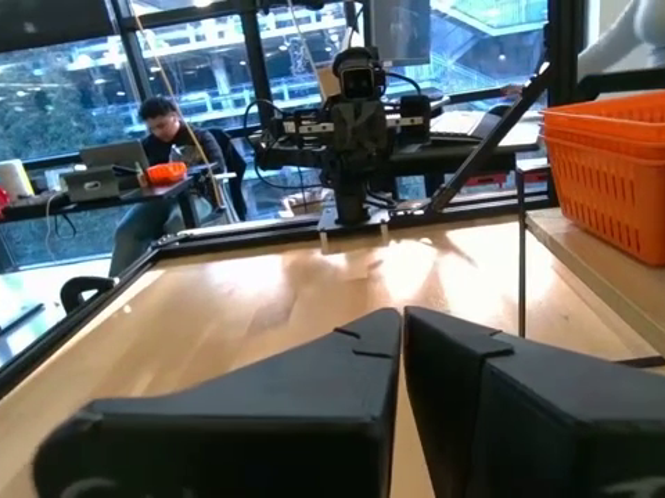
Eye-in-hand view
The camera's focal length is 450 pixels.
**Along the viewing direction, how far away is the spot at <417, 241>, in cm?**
72.6 cm

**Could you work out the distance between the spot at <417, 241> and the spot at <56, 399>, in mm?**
523 mm

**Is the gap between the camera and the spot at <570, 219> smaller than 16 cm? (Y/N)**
N

